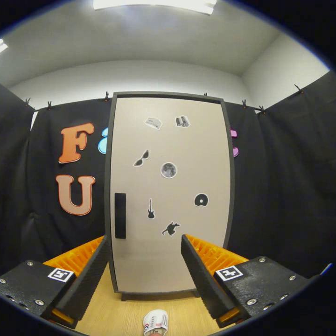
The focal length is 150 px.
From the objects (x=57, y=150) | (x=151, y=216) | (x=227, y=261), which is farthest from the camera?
(x=57, y=150)

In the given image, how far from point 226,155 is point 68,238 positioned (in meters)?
1.074

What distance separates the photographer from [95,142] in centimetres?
90.6

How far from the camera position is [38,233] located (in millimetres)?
694

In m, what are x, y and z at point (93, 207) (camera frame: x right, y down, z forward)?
(-0.449, 0.280, 0.824)

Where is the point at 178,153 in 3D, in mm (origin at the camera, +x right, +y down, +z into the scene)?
(29, -46, 418)

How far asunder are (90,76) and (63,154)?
1132 millimetres

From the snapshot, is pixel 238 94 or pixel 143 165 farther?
pixel 238 94

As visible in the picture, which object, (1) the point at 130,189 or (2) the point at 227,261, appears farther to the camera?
(1) the point at 130,189

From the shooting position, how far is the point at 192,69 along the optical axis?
4.848 feet

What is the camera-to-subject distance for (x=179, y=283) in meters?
0.372

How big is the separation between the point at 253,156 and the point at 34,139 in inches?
68.39

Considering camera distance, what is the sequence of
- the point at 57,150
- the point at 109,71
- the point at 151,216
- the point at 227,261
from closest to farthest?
the point at 227,261 < the point at 151,216 < the point at 57,150 < the point at 109,71

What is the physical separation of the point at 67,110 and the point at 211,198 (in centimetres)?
120.7

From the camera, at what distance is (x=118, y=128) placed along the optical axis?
0.408 metres

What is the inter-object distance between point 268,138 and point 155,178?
3.346ft

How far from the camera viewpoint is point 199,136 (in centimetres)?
43.3

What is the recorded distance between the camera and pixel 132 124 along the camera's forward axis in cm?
41.4

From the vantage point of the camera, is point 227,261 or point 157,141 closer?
point 227,261

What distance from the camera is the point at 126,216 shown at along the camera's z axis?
351 mm

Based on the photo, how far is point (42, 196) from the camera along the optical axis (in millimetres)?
792

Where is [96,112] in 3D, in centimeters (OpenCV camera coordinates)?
(-50.0, -46.9, 95.5)

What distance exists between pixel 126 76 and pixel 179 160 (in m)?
1.472
